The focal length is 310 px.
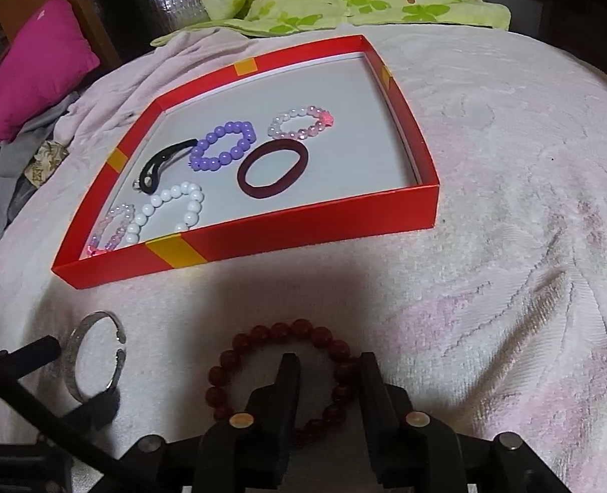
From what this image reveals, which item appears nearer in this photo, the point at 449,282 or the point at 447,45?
the point at 449,282

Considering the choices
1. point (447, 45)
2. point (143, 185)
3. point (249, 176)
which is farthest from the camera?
point (447, 45)

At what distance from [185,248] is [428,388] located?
135mm

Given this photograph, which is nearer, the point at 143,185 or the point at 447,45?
the point at 143,185

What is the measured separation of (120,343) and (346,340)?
135 mm

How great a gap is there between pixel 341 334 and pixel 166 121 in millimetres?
335

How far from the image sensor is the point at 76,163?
416 mm

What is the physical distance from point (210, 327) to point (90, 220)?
0.179 meters

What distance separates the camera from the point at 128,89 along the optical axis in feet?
1.492

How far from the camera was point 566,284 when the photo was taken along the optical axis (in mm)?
104

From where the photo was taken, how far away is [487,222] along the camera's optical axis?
0.141 meters

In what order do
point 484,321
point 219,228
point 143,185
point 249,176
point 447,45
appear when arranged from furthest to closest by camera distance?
1. point 447,45
2. point 143,185
3. point 249,176
4. point 219,228
5. point 484,321

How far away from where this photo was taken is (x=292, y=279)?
14.9 cm

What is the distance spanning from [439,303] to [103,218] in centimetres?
27.4

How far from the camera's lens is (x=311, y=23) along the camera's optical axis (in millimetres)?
501

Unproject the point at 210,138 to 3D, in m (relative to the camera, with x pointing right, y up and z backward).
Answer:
(-0.079, 0.092, -0.241)

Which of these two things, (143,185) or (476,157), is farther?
(143,185)

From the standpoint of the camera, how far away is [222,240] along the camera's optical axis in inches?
6.02

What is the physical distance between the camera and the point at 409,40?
0.349 metres

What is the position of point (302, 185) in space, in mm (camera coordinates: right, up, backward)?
(-1, 37, -183)

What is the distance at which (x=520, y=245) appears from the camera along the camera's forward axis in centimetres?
12.8

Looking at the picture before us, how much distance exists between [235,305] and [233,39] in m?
0.584

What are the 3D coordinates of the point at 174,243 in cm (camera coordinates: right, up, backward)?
(-6.9, 0.3, -15.4)
